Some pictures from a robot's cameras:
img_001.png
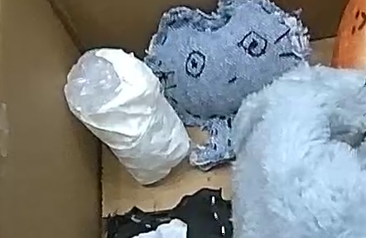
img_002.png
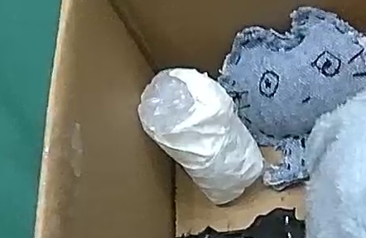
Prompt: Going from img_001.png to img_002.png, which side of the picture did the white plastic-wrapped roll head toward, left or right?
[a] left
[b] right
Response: [b] right

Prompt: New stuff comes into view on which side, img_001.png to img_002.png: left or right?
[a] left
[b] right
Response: [a] left

